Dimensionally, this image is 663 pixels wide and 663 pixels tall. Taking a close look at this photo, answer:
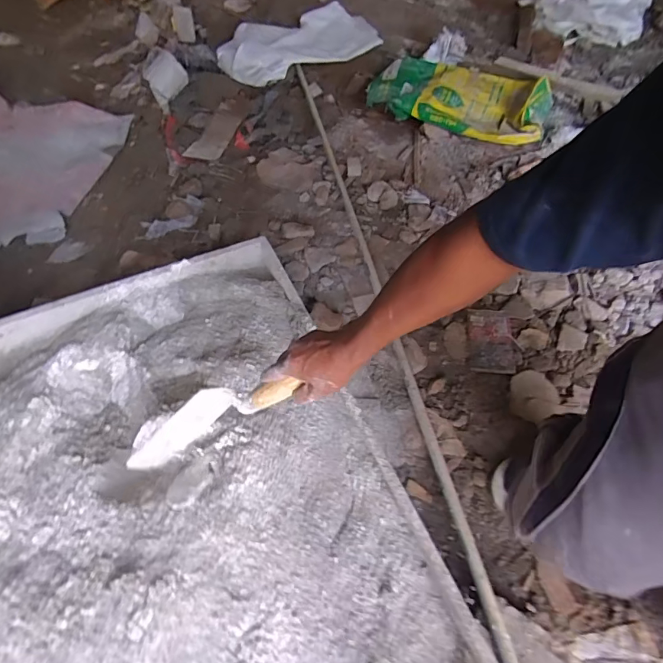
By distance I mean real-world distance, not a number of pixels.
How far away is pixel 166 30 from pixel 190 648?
6.463 ft

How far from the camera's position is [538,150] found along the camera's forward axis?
1272 mm

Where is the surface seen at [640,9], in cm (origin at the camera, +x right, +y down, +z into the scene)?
(115.7, -120.4, 149.0)

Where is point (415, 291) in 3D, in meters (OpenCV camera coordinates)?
(0.090, -0.045, 0.476)

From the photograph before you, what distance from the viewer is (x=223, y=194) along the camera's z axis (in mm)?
1328

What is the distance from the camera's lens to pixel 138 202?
1354mm

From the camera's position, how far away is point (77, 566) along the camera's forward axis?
66.9cm

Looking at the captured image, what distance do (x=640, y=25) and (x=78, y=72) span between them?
208.2 cm

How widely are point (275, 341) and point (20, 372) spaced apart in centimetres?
44.3

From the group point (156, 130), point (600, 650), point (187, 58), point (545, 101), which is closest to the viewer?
point (600, 650)

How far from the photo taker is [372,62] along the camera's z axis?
1.582m

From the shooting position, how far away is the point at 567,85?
1419 mm

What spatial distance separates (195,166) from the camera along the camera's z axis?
135.7 centimetres

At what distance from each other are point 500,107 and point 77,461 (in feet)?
4.879

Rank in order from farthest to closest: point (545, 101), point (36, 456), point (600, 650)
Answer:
point (545, 101) > point (36, 456) > point (600, 650)

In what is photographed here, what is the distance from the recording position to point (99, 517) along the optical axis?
697 mm

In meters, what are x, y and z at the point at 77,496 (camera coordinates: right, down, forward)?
(-0.363, 0.232, 0.731)

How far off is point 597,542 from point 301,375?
0.345 metres

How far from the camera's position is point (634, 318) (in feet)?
3.085

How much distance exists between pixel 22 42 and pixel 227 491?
197.3 cm

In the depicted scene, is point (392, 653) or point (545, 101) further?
point (545, 101)

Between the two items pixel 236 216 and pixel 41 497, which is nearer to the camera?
pixel 41 497

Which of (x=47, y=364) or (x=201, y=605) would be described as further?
(x=47, y=364)
